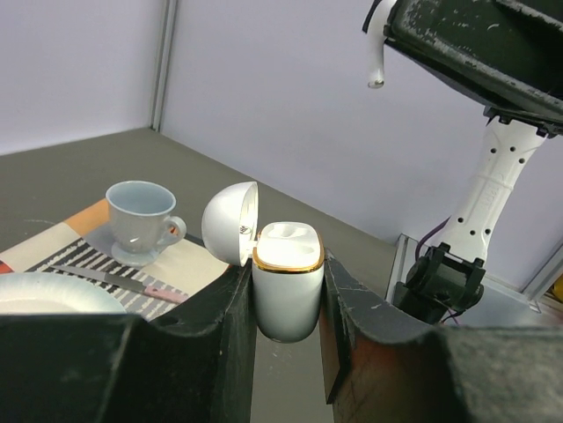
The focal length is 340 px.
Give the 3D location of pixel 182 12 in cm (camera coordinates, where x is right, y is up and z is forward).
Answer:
(-25.3, 48.7, 83.3)

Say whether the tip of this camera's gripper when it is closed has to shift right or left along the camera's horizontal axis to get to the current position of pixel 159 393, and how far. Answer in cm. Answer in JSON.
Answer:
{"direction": "left", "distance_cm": 1.8}

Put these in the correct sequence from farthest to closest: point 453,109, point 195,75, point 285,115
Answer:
point 195,75 > point 285,115 > point 453,109

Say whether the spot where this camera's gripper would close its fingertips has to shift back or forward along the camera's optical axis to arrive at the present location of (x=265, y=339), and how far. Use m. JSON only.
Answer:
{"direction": "forward", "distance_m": 0.291}

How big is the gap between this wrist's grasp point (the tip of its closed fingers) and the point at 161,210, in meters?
0.37

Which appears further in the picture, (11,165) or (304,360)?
(11,165)

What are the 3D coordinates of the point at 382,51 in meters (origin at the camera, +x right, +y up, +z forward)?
(0.034, 0.057, 0.122)

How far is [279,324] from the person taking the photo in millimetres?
110

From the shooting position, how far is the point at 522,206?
0.70m

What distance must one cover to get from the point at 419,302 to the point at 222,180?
0.49 metres

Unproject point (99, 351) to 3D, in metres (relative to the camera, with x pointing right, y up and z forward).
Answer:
(-0.018, -0.013, 0.033)

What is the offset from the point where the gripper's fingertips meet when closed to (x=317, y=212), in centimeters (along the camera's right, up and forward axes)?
(7.1, 1.7, 64.6)

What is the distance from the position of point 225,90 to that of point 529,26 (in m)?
0.81

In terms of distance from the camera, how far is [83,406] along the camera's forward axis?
0.03 metres

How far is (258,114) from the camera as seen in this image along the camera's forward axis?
84.6 cm

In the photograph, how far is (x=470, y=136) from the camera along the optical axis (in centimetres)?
69.0

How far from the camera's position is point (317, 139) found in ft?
2.66

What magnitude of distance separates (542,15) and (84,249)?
0.52 m

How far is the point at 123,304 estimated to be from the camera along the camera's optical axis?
41.5 cm

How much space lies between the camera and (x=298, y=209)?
781 millimetres

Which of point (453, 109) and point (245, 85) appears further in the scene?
point (245, 85)

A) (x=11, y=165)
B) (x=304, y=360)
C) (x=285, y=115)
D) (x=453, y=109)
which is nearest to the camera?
(x=304, y=360)

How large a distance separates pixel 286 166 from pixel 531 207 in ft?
1.76

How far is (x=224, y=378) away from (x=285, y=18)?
2.682 feet

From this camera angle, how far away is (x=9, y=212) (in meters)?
0.49

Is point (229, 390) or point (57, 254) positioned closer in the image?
point (229, 390)

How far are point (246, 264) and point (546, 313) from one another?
0.83 metres
